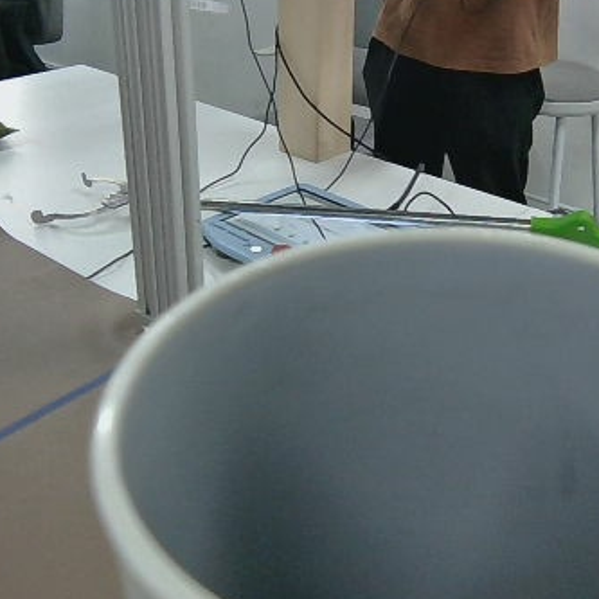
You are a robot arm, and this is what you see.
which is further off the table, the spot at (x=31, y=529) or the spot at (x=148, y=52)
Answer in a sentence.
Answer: The spot at (x=148, y=52) is higher.
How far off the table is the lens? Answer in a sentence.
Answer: It's 441 mm up.
